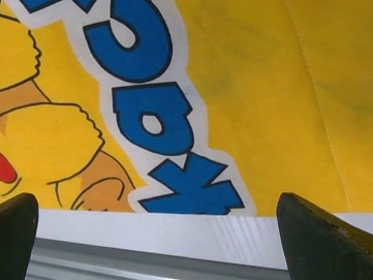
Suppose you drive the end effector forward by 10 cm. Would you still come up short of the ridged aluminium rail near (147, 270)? No
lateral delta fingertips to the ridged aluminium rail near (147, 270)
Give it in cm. 1.2 cm left or so.
